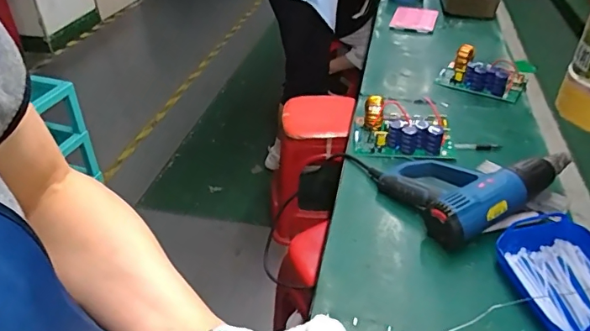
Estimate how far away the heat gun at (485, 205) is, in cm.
80.1
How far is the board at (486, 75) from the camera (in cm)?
116.5
